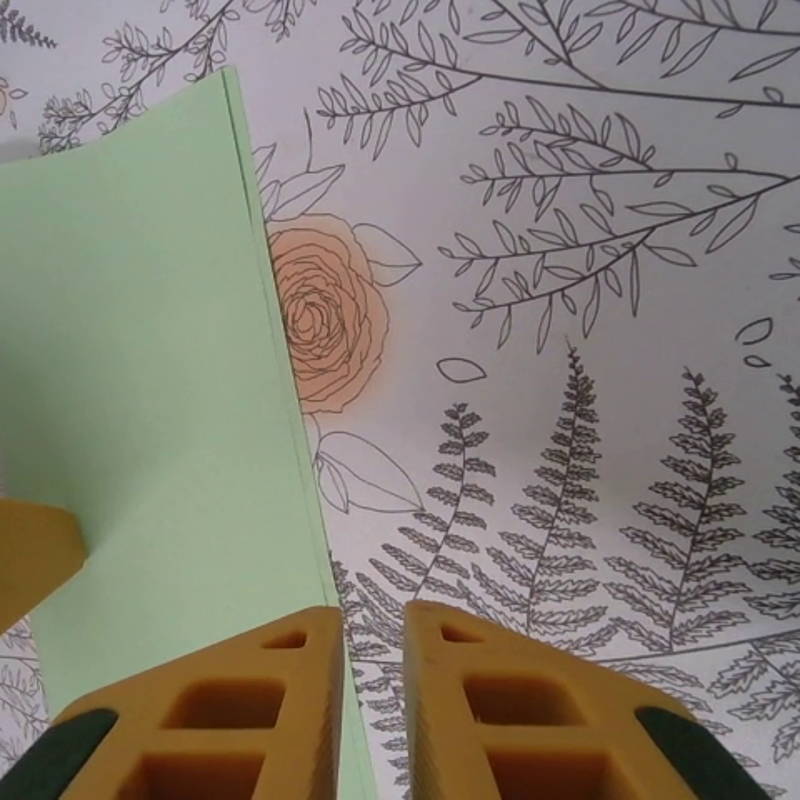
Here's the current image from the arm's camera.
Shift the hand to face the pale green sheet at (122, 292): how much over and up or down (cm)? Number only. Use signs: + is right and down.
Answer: (-6.2, -2.4)
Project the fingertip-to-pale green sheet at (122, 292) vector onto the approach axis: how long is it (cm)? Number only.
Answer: 8.8
